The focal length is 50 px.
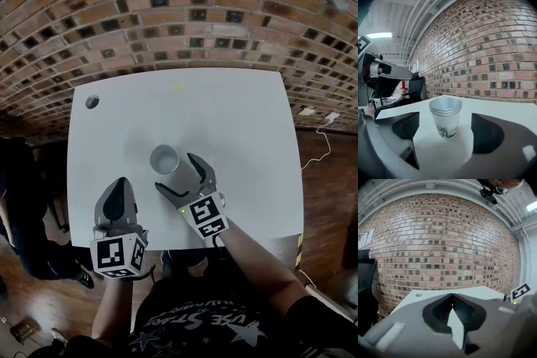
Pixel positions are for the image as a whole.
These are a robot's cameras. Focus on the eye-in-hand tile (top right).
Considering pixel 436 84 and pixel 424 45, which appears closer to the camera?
pixel 436 84

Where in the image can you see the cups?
[445, 117]

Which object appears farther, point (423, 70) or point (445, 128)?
point (423, 70)

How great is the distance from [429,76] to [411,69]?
1.566 m

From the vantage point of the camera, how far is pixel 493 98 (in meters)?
0.295

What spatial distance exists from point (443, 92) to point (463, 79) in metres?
0.301

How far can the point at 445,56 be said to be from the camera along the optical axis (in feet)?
1.736

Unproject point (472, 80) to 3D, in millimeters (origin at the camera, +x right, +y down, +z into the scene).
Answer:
(191, -65, 386)

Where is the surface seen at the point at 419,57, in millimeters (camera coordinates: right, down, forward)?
(-662, -757, 1054)

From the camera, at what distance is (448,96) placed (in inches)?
20.54

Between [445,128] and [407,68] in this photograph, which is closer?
[445,128]

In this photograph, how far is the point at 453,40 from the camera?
0.419 metres

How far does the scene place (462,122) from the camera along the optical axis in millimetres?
157

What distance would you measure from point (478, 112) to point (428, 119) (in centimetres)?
20.7

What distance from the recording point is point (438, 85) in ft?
2.241

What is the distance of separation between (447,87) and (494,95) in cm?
42.6

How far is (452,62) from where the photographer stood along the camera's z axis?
0.480 meters

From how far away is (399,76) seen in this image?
8.1 cm
